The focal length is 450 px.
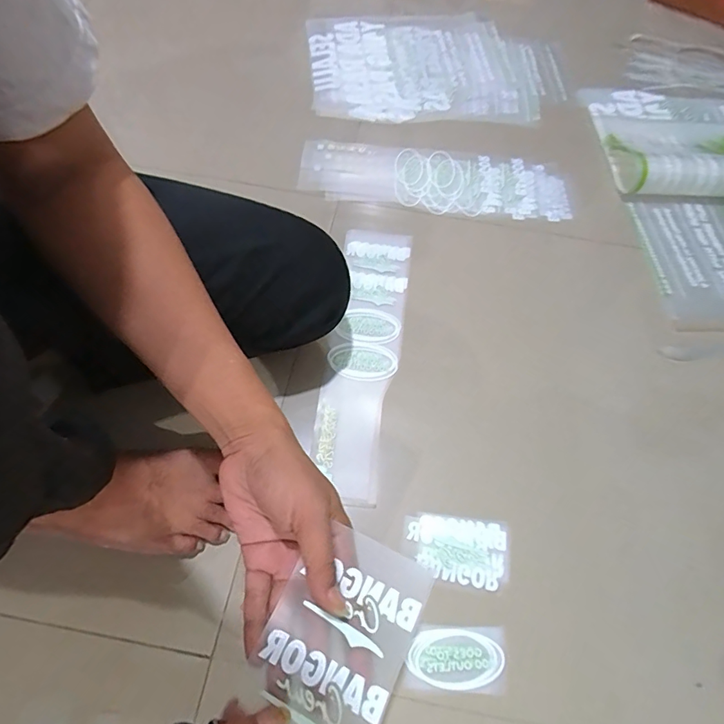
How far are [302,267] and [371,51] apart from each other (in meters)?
0.606

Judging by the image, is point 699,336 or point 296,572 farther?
point 699,336

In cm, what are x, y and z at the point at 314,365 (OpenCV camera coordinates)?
(-6.0, 0.4, 56.1)

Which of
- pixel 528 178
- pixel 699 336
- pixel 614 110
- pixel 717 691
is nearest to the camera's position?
pixel 717 691

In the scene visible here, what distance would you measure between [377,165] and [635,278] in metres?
0.418

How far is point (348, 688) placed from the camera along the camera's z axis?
0.282 m

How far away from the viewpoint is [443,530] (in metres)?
0.473

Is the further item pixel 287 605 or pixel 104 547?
pixel 104 547

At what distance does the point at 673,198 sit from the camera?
0.698 m

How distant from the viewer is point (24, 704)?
398mm

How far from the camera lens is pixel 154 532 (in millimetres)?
435

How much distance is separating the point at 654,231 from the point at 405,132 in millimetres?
424

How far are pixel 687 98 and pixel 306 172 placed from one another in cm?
71.9

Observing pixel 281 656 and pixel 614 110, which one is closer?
pixel 281 656

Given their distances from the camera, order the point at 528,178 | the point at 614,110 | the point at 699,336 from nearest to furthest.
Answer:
the point at 699,336
the point at 528,178
the point at 614,110

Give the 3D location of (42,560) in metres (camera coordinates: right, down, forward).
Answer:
(-0.318, 0.197, 0.443)

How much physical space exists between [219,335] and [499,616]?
1.243 feet

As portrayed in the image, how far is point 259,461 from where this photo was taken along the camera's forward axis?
12.58 inches

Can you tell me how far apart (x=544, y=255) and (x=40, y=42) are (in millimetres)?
597

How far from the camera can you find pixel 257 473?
1.039 ft

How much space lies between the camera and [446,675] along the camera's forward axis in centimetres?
41.3

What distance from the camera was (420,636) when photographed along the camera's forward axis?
0.427m

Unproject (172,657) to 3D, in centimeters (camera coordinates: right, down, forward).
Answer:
(-17.7, 27.7, 41.7)
